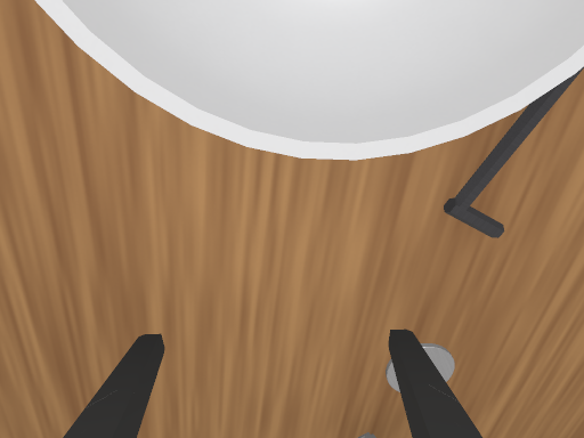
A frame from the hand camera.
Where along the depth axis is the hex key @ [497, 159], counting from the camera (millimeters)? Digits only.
97
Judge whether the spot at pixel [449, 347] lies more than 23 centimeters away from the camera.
Nope
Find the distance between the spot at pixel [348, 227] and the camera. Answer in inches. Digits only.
4.3
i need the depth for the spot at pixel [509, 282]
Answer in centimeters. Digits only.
12.1
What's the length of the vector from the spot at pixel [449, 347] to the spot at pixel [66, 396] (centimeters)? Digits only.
14.0
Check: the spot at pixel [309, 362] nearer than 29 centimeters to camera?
Yep
